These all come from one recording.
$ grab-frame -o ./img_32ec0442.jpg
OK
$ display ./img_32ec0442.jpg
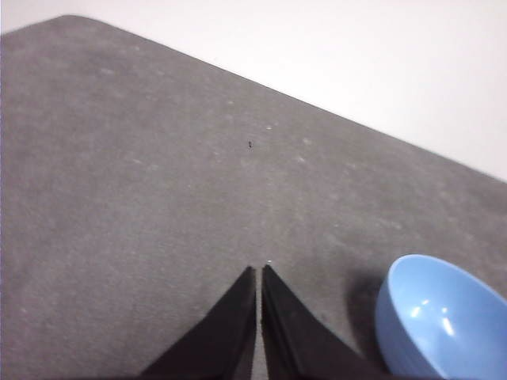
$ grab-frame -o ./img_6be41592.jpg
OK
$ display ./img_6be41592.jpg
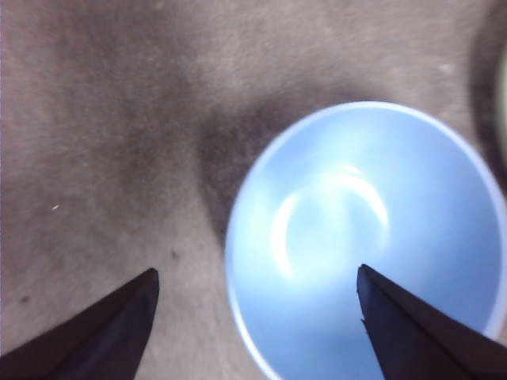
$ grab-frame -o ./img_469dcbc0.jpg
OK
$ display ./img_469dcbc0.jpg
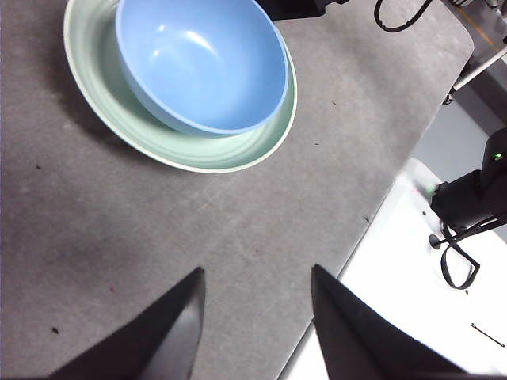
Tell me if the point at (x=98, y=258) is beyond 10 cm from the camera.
Yes

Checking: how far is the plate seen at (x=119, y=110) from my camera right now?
31.6 cm

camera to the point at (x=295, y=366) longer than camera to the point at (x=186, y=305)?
Yes

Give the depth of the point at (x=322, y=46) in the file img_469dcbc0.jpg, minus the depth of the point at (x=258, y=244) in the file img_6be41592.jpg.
32.6 cm

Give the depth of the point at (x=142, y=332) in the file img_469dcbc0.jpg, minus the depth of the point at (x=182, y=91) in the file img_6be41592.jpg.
-11.4 cm

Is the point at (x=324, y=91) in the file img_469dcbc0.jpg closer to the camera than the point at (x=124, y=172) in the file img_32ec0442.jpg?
No

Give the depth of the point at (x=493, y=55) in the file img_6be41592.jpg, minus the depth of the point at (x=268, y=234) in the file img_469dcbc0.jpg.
-11.3 cm

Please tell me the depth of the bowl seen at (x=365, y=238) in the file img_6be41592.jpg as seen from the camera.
20.4 cm

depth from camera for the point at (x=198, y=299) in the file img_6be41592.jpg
19.4 cm

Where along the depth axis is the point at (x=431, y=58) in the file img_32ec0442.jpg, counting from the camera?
66.7 cm

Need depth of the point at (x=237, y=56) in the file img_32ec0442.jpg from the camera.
66.9 cm

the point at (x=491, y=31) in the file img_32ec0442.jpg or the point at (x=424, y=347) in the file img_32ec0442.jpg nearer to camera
The point at (x=424, y=347) in the file img_32ec0442.jpg

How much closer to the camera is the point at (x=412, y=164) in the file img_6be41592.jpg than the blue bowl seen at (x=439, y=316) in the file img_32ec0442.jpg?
12.4 cm

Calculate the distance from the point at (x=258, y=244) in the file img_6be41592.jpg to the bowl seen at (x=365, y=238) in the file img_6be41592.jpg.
6.3 cm

